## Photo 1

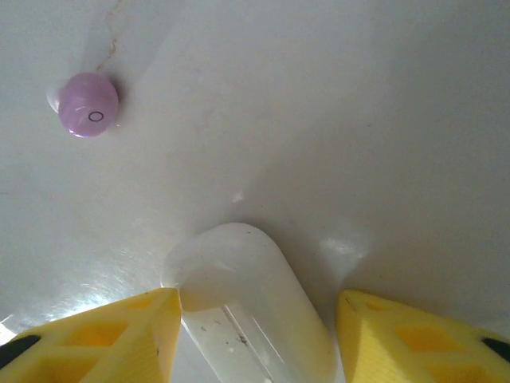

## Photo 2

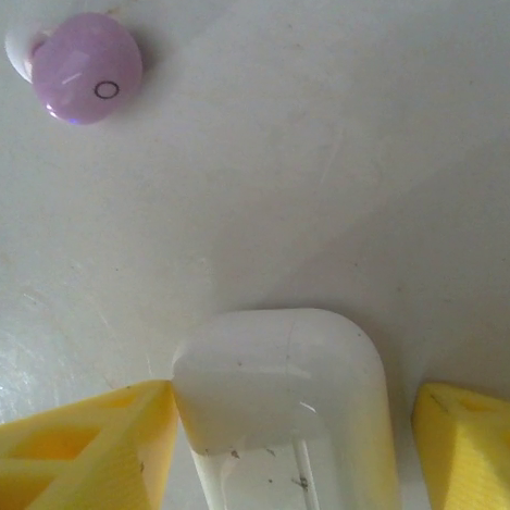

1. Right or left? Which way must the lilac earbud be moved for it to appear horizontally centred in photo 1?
right
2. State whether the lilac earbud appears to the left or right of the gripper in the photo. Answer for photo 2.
left
